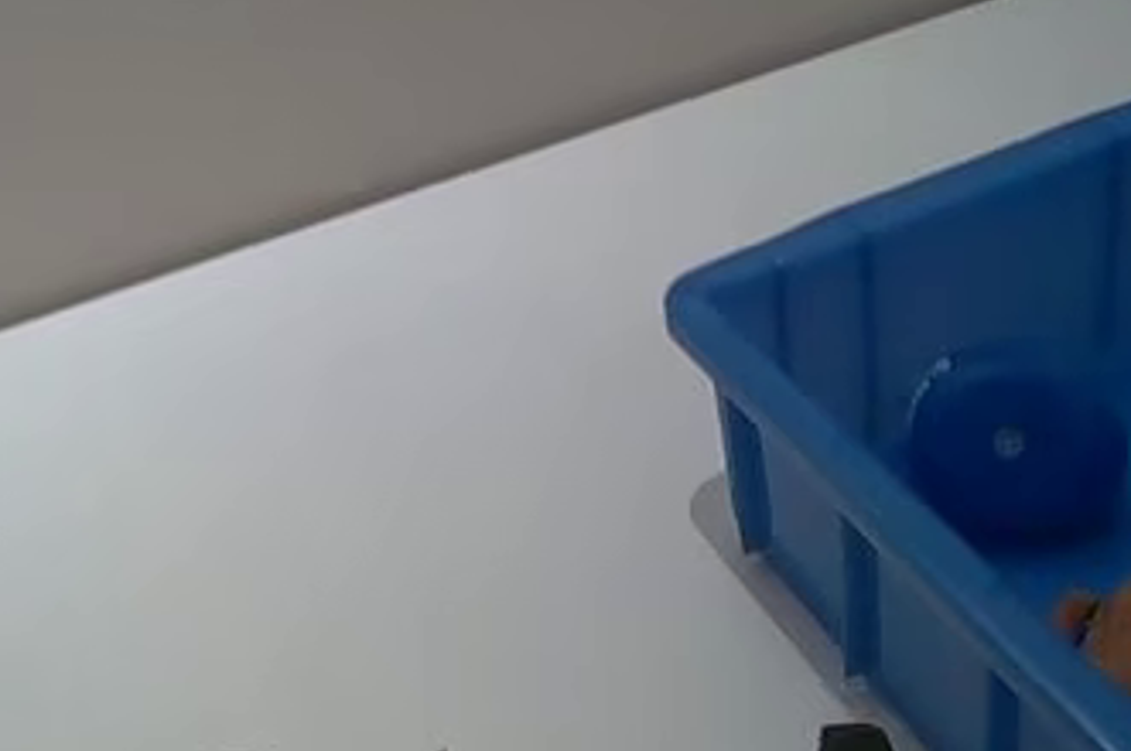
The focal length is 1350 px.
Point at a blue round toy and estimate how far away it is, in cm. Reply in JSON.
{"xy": [1013, 442], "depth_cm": 29.8}
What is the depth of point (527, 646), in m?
0.320
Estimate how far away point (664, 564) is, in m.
0.334
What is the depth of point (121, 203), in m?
0.487
